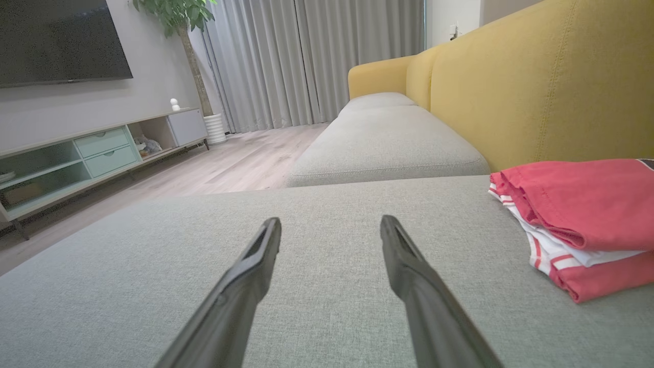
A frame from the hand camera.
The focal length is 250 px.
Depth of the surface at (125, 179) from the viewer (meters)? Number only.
2.30
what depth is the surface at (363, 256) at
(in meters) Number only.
0.26
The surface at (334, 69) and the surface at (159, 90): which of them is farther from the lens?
surface at (334, 69)
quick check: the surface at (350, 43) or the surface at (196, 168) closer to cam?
surface at (196, 168)
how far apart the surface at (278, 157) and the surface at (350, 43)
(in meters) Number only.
2.02
